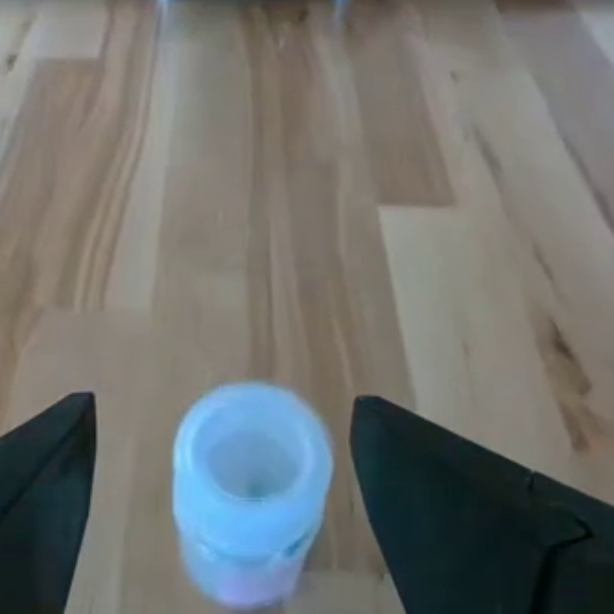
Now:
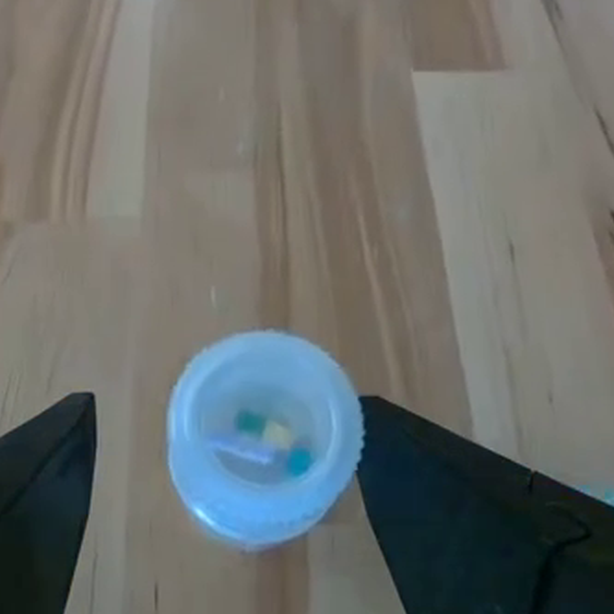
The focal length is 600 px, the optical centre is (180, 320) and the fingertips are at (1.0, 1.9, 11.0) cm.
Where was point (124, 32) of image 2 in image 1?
[144, 168]
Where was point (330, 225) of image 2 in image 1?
[310, 321]
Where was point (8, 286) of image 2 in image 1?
[33, 358]
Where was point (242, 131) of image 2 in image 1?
[237, 245]
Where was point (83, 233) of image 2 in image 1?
[101, 318]
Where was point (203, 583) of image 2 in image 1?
out of view
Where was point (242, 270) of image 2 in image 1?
[234, 353]
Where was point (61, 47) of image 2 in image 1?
[93, 178]
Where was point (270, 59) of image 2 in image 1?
[262, 191]
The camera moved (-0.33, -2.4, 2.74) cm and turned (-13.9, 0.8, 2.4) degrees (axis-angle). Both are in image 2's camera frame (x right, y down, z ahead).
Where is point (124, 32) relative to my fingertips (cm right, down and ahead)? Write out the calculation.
Same point in image 1: (144, 168)
Lens distortion: small, but the shift is too small to rely on once the turn is undone
Depth ≈ 21.3 cm
Right of the camera = (x − centre x) × depth ÷ focal length = (124 − 180) × 21.3 ÷ 600 = -2.0 cm
Down from the camera = (y − centre y) × depth ÷ focal length = (32 − 320) × 21.3 ÷ 600 = -10.2 cm
From the fingertips = (right, down, depth) − fingertips = (-2.0, -10.2, 21.3) − (1.0, 1.9, 11.0) = (-3.0, -12.1, 10.3) cm
Between the fingers? no
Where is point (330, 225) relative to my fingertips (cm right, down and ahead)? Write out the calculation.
Same point in image 1: (310, 321)
Lens distortion: small
Without the rotation = (310, 321) rotated by (13.9, -0.8, -2.4) degrees = (302, 167)
Parallax in y = 167 − 225 = -58 px
Pixels from centre = 167 − 320 = -153 px
Depth = (focal length × move down − pixels from centre × move ahead) ÷ parallax = (600 × (-2.4) − (-153) × 2.74) ÷ (-58) = (-1440 − (-419.22)) ÷ (-58) = -1020.78 ÷ (-58) = 17.6 cm
Right of the camera = (x − centre x) × depth ÷ focal length = (330 − 180) × 17.6 ÷ 600 = 4.4 cm
Down from the camera = (y − centre y) × depth ÷ focal length = (225 − 320) × 17.6 ÷ 600 = -2.8 cm
From the fingertips = (right, down, depth) − fingertips = (4.4, -2.8, 17.6) − (1.0, 1.9, 11.0) = (3.4, -4.7, 6.6) cm
Between the fingers? no
